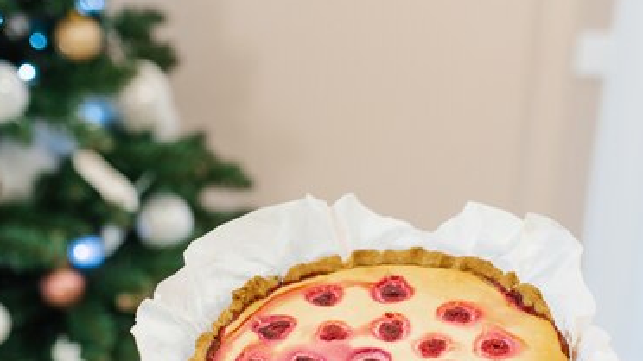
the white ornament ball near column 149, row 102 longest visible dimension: 79 mm
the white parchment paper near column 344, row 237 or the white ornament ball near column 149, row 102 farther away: the white ornament ball
